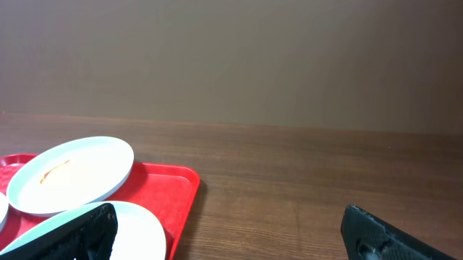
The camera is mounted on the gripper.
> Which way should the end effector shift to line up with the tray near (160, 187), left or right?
Easy: left.
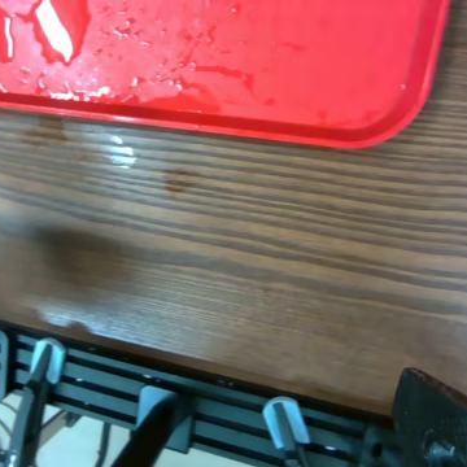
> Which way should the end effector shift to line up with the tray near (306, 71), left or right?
Easy: right.
